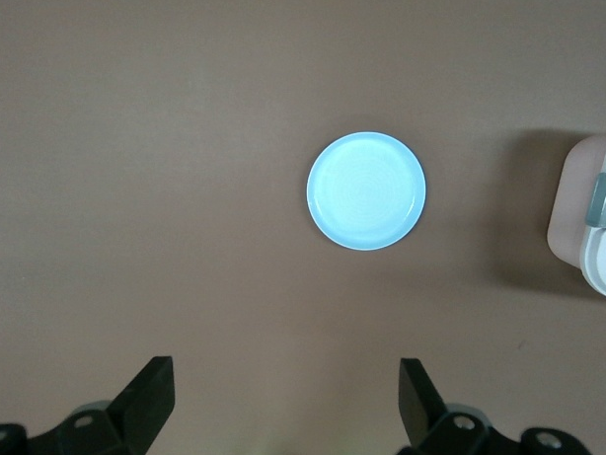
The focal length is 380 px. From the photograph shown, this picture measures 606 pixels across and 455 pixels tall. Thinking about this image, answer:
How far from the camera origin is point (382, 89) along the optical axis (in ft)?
1.952

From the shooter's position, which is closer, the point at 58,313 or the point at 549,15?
the point at 549,15

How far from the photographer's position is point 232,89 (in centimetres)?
61.5

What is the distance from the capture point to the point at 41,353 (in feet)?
2.340

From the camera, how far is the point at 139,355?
0.697m

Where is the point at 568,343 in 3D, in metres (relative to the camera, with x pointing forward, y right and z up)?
(0.624, 0.447, -0.196)

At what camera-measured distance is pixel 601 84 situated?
0.565 m

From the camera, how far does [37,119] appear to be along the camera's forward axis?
650 millimetres

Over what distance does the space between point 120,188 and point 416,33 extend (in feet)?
1.766

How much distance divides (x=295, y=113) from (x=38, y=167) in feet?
1.478

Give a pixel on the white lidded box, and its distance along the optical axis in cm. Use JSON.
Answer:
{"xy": [595, 227], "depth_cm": 45.2}

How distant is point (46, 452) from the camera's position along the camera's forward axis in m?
0.100

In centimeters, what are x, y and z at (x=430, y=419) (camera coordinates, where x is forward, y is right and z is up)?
(11.3, 3.9, -5.8)

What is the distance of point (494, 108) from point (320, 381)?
537 mm

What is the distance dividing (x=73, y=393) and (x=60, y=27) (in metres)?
0.645

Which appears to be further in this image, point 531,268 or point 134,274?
point 134,274

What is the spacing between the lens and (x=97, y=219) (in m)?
0.666

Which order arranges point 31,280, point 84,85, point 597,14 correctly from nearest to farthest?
point 597,14 → point 84,85 → point 31,280
